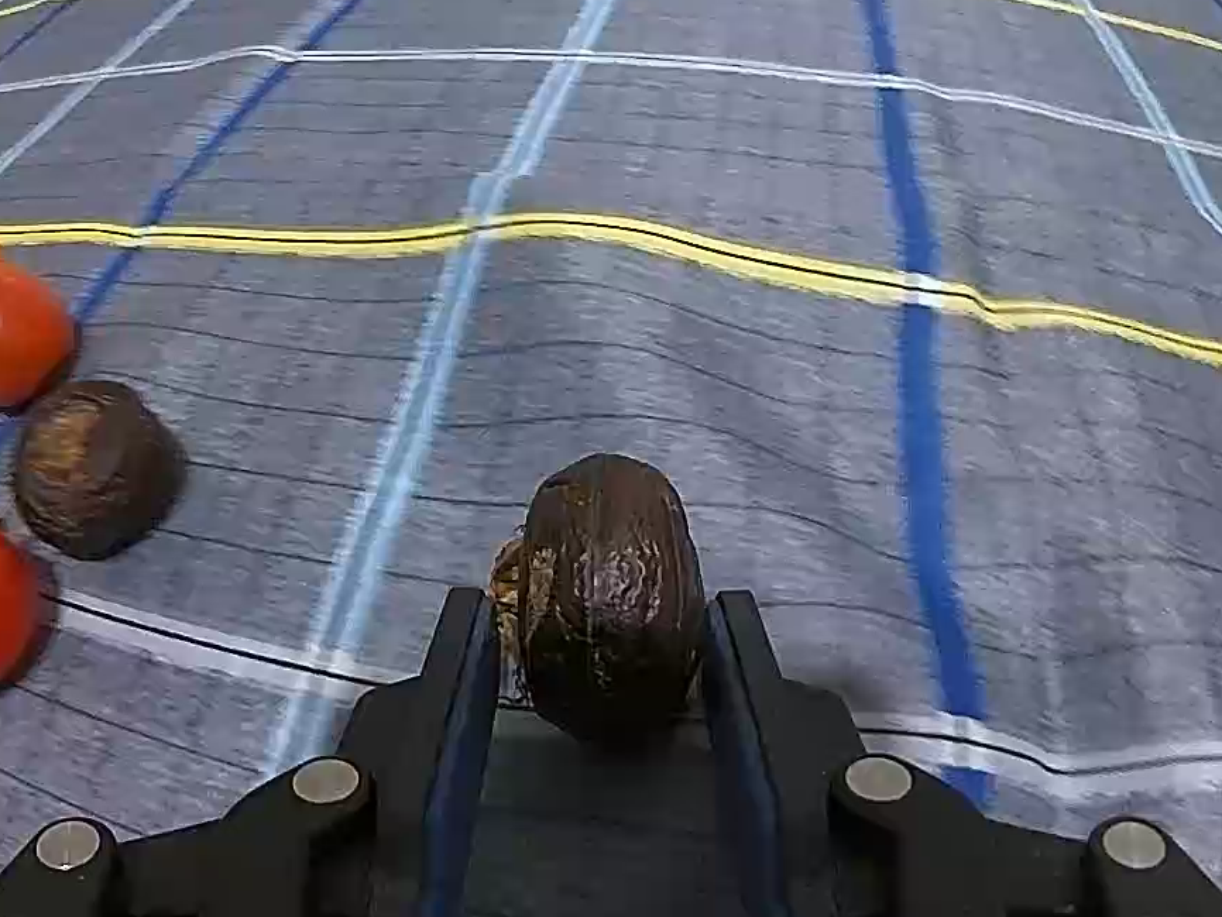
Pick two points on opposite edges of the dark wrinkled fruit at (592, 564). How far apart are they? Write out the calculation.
Actual size ~ 3.9 cm
Edge pixels: (571, 464), (630, 747)
Apparent size = sqrt((630 - 571)**2 + (747 - 464)**2) = 289 px
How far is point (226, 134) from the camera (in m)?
0.255
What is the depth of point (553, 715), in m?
0.109
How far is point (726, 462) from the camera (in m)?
0.160
